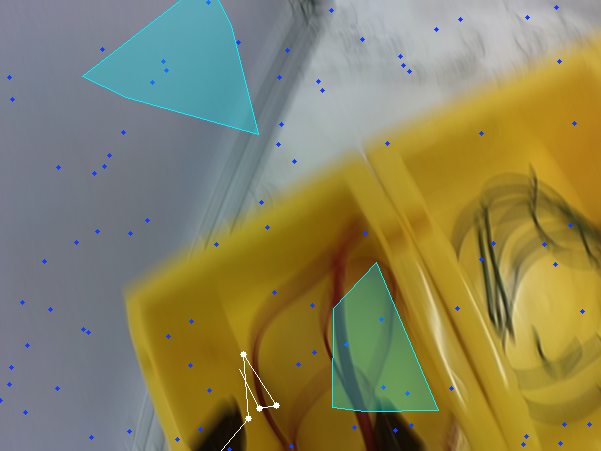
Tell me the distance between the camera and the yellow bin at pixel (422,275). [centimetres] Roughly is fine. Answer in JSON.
{"estimate_cm": 11}
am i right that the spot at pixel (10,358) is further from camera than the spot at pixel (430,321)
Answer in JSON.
{"estimate": true}
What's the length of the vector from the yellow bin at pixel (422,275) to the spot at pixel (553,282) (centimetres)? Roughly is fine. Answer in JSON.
{"estimate_cm": 11}
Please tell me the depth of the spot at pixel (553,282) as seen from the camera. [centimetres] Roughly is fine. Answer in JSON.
{"estimate_cm": 15}
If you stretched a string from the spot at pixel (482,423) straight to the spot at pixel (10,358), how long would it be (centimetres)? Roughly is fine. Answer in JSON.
{"estimate_cm": 24}
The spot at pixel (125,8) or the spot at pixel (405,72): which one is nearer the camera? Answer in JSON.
{"estimate": "spot at pixel (125,8)"}
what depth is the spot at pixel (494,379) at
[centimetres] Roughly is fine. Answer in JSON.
{"estimate_cm": 9}
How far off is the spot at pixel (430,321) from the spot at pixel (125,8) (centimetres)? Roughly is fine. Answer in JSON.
{"estimate_cm": 23}
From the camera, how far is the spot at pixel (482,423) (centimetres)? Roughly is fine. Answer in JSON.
{"estimate_cm": 9}
